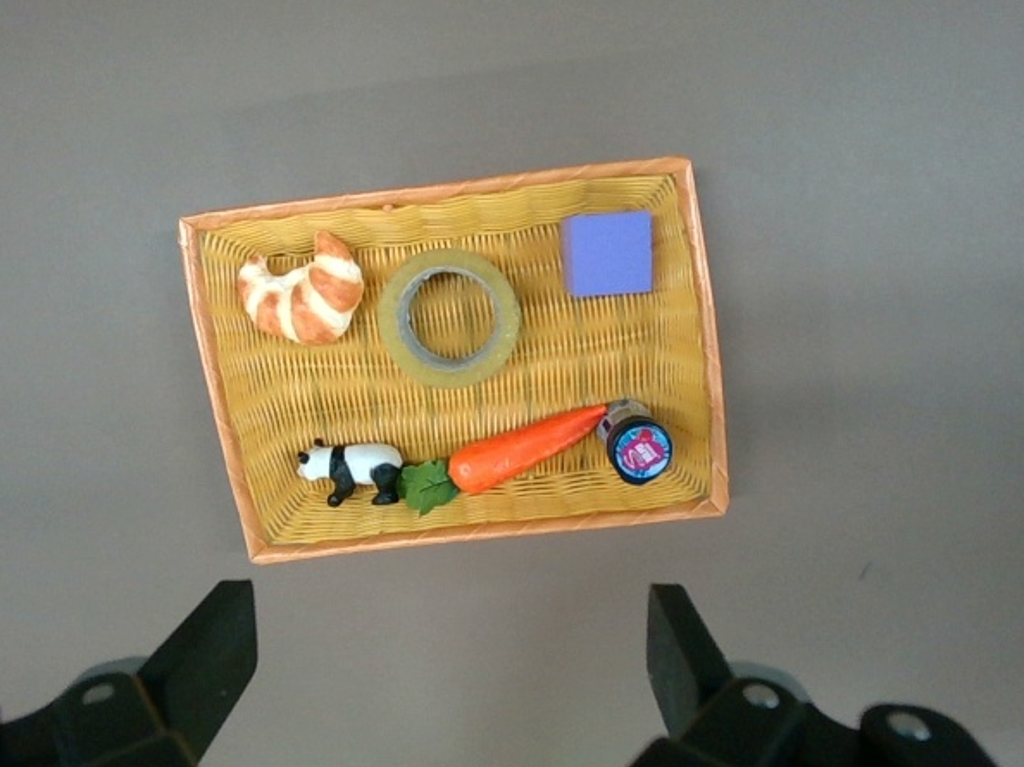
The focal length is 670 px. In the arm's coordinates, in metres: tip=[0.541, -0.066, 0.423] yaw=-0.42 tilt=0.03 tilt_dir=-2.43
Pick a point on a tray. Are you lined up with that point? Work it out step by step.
Tray: at (647, 347)
Going straight down, the gripper lands at: (488, 387)
Error right in the picture ≈ 0.137 m
Error up in the picture ≈ 0.034 m
Picture right, in the arm's axes = (cos(yaw), sin(yaw)) = (cos(-0.42), sin(-0.42)) = (0.913, -0.408)
Picture up, in the arm's axes = (-sin(yaw), cos(yaw)) = (0.408, 0.913)
Move = error right × picture right + error up × picture up = 0.137 × (0.913, -0.408) + 0.034 × (0.408, 0.913) = (0.139, -0.025) m
Target = tip + move = (0.541, -0.066) + (0.139, -0.025) = (0.680, -0.091) m
Length of the move = √(0.139² + (-0.025)²) = 0.141 m
Lined up (within 0.02 m)? 0.141 ≥ 0.02, so no
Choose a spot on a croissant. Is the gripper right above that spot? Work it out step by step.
Croissant: at (305, 304)
Going straight down, the gripper lands at: (488, 387)
Error right in the picture ≈ -0.141 m
Error up in the picture ≈ 0.076 m
Picture right, in the arm's axes = (cos(yaw), sin(yaw)) = (cos(-0.42), sin(-0.42)) = (0.913, -0.408)
Picture up, in the arm's axes = (-sin(yaw), cos(yaw)) = (0.408, 0.913)
Move = error right × picture right + error up × picture up = -0.141 × (0.913, -0.408) + 0.076 × (0.408, 0.913) = (-0.098, 0.127) m
Target = tip + move = (0.541, -0.066) + (-0.098, 0.127) = (0.443, 0.061) m
Length of the move = √((-0.098)² + 0.127²) = 0.160 m
Lined up (within 0.02 m)? 0.160 ≥ 0.02, so no
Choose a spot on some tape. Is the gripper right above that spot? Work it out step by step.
Tape: at (424, 364)
Going straight down, the gripper lands at: (488, 387)
Error right in the picture ≈ -0.049 m
Error up in the picture ≈ 0.026 m
Picture right, in the arm's axes = (cos(yaw), sin(yaw)) = (cos(-0.42), sin(-0.42)) = (0.913, -0.408)
Picture up, in the arm's axes = (-sin(yaw), cos(yaw)) = (0.408, 0.913)
Move = error right × picture right + error up × picture up = -0.049 × (0.913, -0.408) + 0.026 × (0.408, 0.913) = (-0.034, 0.044) m
Target = tip + move = (0.541, -0.066) + (-0.034, 0.044) = (0.507, -0.022) m
Length of the move = √((-0.034)² + 0.044²) = 0.056 m
Lined up (within 0.02 m)? 0.056 ≥ 0.02, so no
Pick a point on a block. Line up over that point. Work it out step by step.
Block: at (604, 247)
Going straight down, the gripper lands at: (488, 387)
Error right in the picture ≈ 0.090 m
Error up in the picture ≈ 0.115 m
Picture right, in the arm's axes = (cos(yaw), sin(yaw)) = (cos(-0.42), sin(-0.42)) = (0.913, -0.408)
Picture up, in the arm's axes = (-sin(yaw), cos(yaw)) = (0.408, 0.913)
Move = error right × picture right + error up × picture up = 0.090 × (0.913, -0.408) + 0.115 × (0.408, 0.913) = (0.129, 0.068) m
Target = tip + move = (0.541, -0.066) + (0.129, 0.068) = (0.670, 0.002) m
Length of the move = √(0.129² + 0.068²) = 0.146 m
Lined up already (within 0.02 m)? 0.146 ≥ 0.02, so no
